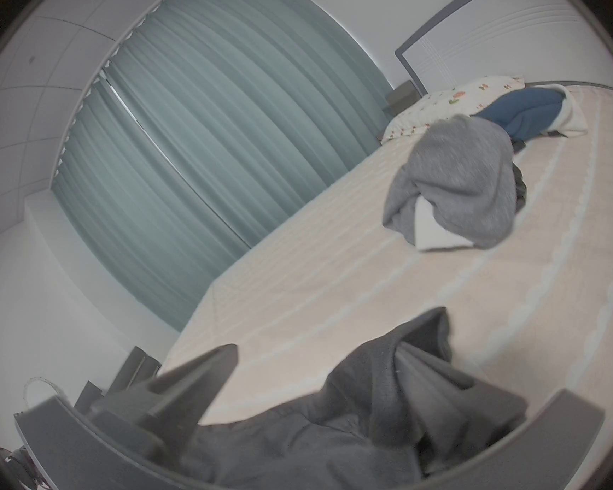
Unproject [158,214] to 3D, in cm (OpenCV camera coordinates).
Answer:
(-128.8, -28.0, 131.6)

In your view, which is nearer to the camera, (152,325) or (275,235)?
(275,235)

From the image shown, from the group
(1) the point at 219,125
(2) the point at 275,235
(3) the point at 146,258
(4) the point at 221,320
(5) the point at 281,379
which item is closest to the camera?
(5) the point at 281,379

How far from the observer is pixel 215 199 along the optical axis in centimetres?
132.3

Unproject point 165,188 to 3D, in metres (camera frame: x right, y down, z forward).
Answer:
(-1.157, -0.477, 1.244)

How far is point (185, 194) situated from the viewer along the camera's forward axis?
4.210ft

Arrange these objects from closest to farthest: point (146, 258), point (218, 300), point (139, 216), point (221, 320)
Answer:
1. point (221, 320)
2. point (218, 300)
3. point (139, 216)
4. point (146, 258)

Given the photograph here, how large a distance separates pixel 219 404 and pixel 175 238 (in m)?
1.589

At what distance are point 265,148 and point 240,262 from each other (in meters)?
0.823

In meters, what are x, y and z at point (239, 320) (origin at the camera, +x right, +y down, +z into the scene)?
(-0.181, 0.204, 0.456)

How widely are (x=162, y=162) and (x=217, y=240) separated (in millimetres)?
798

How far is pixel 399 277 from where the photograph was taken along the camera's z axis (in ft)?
0.755

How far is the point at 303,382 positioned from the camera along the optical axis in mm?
195

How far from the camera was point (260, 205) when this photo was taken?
4.494 feet

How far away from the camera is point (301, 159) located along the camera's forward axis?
49.68 inches

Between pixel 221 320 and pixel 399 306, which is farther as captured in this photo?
pixel 221 320

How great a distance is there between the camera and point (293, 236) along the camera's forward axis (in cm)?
72.9

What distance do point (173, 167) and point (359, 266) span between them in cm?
158.4

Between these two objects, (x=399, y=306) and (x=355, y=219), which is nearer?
(x=399, y=306)

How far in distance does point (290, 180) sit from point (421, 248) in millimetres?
1227

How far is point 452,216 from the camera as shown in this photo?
0.559 feet

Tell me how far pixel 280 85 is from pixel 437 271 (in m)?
1.482

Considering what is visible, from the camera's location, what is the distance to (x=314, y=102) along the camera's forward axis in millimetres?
1113
